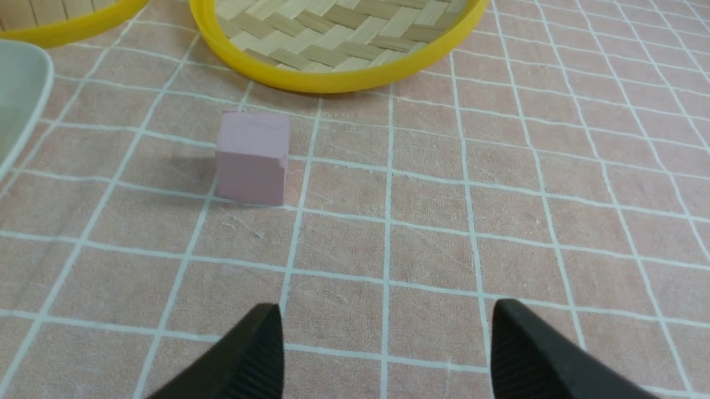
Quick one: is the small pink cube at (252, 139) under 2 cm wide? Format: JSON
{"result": false}
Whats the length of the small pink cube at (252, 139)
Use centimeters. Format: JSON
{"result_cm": 4.8}
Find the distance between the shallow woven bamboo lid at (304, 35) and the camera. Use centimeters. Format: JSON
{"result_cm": 37.1}
